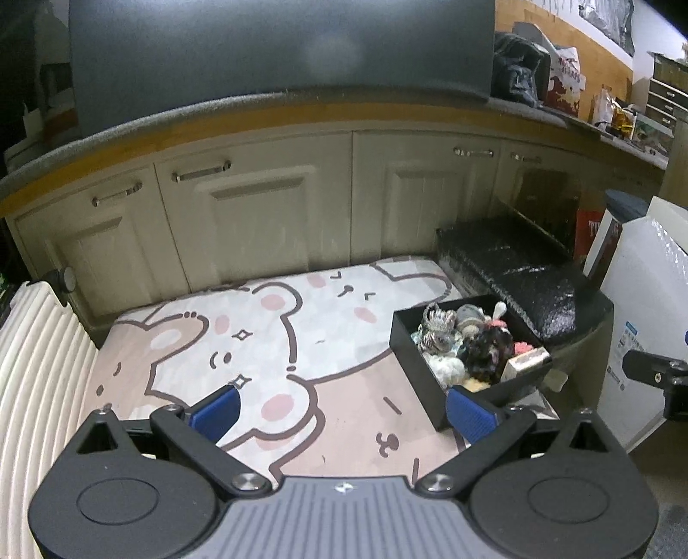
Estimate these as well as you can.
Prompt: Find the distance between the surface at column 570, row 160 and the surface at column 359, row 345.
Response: 30 inches

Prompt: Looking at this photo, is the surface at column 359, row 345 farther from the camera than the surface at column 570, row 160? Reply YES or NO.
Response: NO

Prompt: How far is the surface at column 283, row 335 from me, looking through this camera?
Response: 21 inches

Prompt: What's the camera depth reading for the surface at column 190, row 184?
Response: 19 inches

